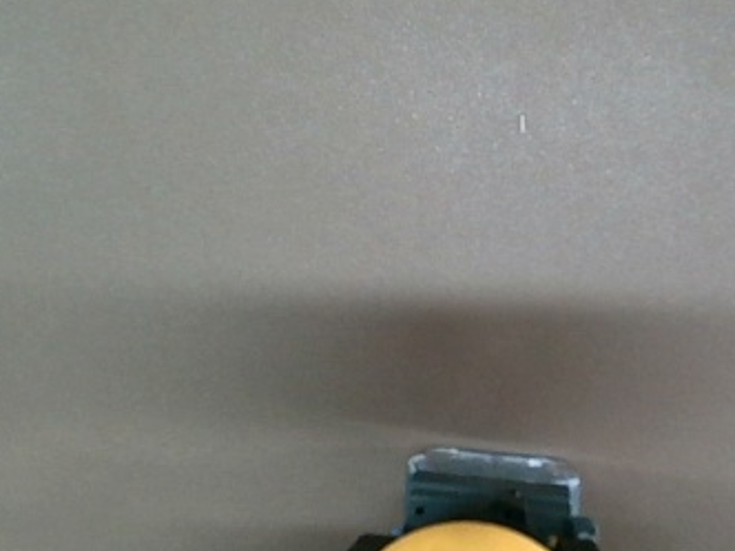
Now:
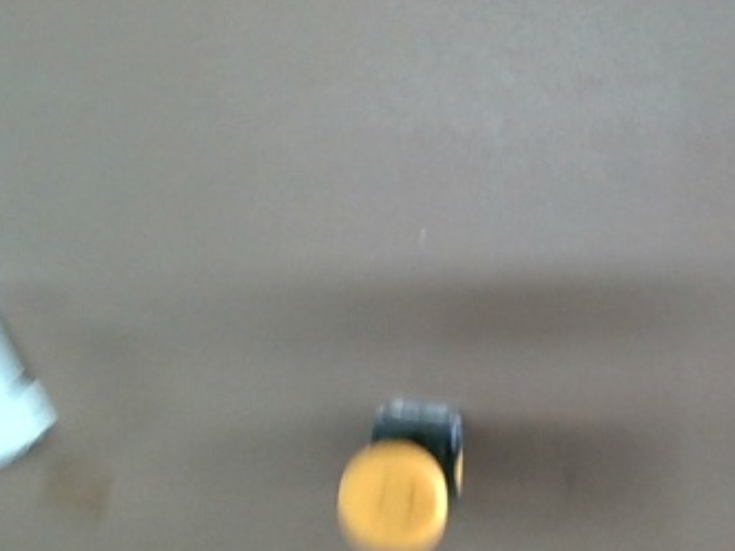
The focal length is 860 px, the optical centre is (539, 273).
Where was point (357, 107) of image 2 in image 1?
out of view
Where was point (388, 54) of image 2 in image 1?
out of view
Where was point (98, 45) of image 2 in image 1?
out of view
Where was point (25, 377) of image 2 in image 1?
out of view
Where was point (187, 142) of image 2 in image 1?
out of view
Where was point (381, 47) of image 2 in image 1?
out of view
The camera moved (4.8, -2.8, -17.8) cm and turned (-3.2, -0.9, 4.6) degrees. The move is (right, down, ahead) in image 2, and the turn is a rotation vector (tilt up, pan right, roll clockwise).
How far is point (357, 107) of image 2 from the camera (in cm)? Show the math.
Match in image 1: out of view, so can't triangulate
Depth by eye ≈ 36.9 cm
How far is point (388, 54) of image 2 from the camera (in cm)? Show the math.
Match in image 1: out of view, so can't triangulate
Depth by eye ≈ 36.7 cm
